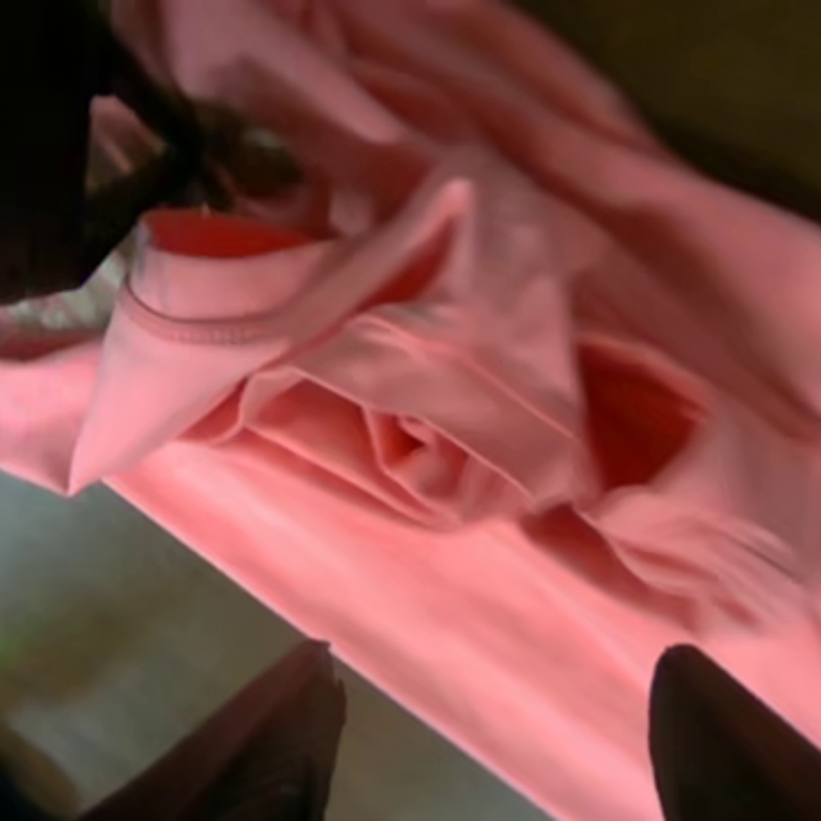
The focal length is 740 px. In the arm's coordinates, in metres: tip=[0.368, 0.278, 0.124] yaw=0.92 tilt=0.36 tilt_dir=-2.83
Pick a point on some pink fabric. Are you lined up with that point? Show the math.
Pink fabric: at (557, 425)
Going straight down, the gripper lands at: (612, 459)
Gap right in the picture ≈ -0.010 m
Gap up in the picture ≈ 0.012 m
Picture right, in the arm's axes = (cos(yaw), sin(yaw)) = (cos(0.92), sin(0.92)) = (0.606, 0.796)
Picture up, in the arm's axes = (-sin(yaw), cos(yaw)) = (-0.796, 0.606)
Move = gap right × picture right + gap up × picture up = -0.010 × (0.606, 0.796) + 0.012 × (-0.796, 0.606) = (-0.016, -0.001) m
Goal = tip + move = (0.368, 0.278) + (-0.016, -0.001) = (0.352, 0.277) m
Length of the move = √((-0.016)² + (-0.001)²) = 0.016 m
Lined up (within 0.02 m)? 0.016 < 0.02, so yes
